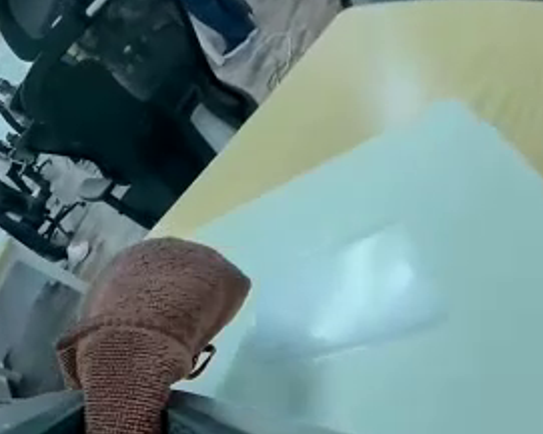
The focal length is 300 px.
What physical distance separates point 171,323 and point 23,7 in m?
0.671

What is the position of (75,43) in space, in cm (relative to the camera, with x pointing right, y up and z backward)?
(-34.9, 36.5, -47.1)

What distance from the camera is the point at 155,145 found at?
74.2 centimetres

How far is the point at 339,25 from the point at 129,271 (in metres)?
0.489

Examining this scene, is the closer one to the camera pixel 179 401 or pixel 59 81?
pixel 179 401

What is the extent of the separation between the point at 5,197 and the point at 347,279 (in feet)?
9.453

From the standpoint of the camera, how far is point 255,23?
2.711 meters

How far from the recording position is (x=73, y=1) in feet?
1.453

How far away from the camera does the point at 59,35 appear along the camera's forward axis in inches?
17.38

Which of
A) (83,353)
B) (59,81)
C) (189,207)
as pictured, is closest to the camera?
(83,353)

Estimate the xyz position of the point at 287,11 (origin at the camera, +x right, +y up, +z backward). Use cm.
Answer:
(26.5, 171.9, -247.9)

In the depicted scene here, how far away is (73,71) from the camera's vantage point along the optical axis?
19.26 inches

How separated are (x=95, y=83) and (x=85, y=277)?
1.852m

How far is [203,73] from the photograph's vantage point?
0.817 m

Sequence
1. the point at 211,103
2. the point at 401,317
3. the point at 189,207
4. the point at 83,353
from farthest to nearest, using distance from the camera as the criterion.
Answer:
the point at 211,103 → the point at 189,207 → the point at 401,317 → the point at 83,353

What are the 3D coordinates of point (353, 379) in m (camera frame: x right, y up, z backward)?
(0.044, -0.075, -0.145)

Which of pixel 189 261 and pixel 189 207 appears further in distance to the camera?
pixel 189 207

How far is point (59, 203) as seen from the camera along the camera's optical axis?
8.388 feet

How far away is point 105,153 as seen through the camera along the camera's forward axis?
63.7 centimetres

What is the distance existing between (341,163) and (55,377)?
207.4 centimetres

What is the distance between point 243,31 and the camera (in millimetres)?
2495

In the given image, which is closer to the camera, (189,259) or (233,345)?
(189,259)

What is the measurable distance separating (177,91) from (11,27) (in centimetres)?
42.0
